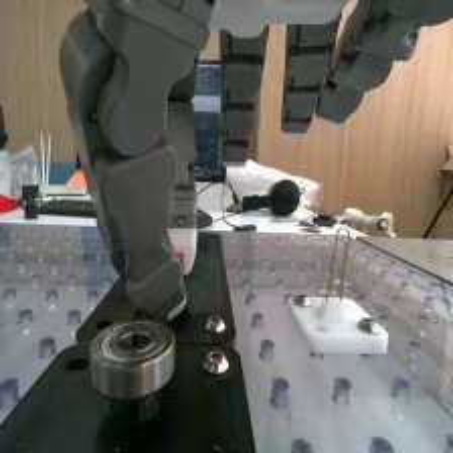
What's the minimum gripper opening that fits around the metal bearing at [134, 360]?
1. 2 centimeters 2. 1 centimeter
1. 2 centimeters
